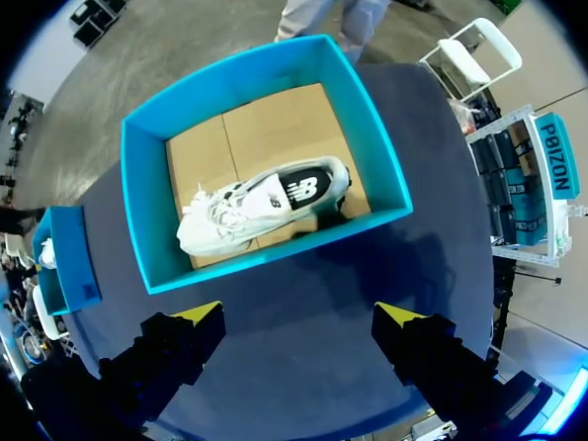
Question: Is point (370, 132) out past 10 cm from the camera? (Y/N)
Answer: Y

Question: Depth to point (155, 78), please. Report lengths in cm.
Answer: 125.0 cm

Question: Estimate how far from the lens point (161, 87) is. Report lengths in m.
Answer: 1.243 m

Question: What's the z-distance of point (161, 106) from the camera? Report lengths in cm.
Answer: 26.5 cm

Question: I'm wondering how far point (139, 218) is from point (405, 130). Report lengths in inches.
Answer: 20.1 in

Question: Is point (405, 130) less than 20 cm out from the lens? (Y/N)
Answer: N

